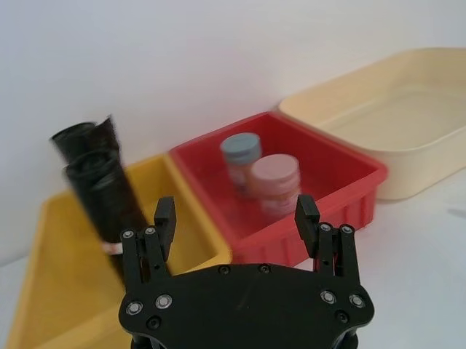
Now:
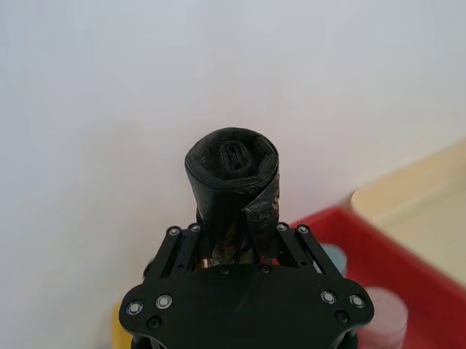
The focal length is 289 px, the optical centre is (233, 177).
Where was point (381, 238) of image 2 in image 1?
[298, 127]
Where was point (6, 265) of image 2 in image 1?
out of view
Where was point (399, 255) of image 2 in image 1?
[310, 136]
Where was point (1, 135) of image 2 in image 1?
out of view
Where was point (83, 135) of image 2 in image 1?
out of view
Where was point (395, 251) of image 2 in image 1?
[308, 133]
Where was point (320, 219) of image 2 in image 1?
[249, 122]
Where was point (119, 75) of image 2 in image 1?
out of view
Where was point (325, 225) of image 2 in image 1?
[255, 128]
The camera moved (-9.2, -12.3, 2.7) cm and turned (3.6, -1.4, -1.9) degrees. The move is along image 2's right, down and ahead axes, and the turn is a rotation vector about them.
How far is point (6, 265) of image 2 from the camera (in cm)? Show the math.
Same point in image 1: out of view, so can't triangulate
Depth by eye ≈ 30.6 cm
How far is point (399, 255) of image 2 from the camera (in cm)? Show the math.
Same point in image 1: (310, 136)
Lens distortion: small
Without the rotation = (310, 136) rotated by (-3.6, 1.4, 1.9) degrees = (318, 157)
Shift in y = 157 − 255 = -98 px
Pixels from centre = 157 − 177 = -20 px
Depth = (focal length × move down − pixels from centre × move ahead) / shift = (289 × (-12.3) − (-20) × 2.7) / (-98) = (-3554.7 − (-54)) / (-98) = -3500.7 / (-98) = 35.7 cm
